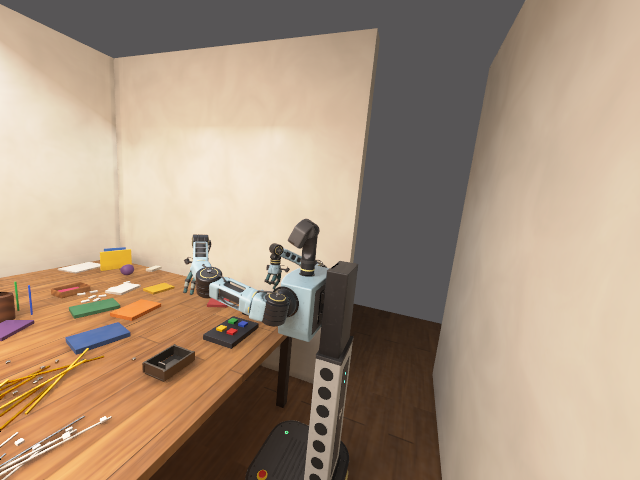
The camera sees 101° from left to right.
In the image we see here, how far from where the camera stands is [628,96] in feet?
1.732

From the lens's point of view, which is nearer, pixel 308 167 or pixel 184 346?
pixel 184 346

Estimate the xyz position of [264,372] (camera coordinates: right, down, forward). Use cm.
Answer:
(-47.4, 113.1, 224.7)

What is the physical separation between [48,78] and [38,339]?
208.3 centimetres

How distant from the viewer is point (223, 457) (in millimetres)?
1514

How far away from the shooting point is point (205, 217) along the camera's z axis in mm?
2329

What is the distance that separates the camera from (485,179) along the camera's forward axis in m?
1.586

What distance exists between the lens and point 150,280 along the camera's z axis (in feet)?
6.847

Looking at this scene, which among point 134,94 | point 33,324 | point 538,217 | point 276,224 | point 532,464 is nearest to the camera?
point 532,464

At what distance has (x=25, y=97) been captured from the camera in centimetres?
196.5

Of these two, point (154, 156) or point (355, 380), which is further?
point (154, 156)

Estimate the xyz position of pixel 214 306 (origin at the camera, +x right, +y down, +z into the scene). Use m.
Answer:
(-0.695, 0.438, 1.734)

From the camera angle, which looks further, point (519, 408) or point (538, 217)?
point (538, 217)

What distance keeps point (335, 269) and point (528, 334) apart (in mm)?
630

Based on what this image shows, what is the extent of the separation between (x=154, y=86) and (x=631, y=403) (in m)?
3.186

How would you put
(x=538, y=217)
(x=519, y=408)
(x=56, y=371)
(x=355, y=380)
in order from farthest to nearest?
(x=355, y=380), (x=56, y=371), (x=538, y=217), (x=519, y=408)

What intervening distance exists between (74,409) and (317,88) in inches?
81.13

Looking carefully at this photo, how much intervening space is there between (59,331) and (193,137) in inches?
65.02

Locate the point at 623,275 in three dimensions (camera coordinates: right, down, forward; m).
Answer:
(0.545, 0.064, 0.472)

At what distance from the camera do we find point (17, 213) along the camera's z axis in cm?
201.4

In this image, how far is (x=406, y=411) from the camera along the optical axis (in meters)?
1.974

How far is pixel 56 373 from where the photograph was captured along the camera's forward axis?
1.046 metres

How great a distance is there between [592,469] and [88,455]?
47.44 inches
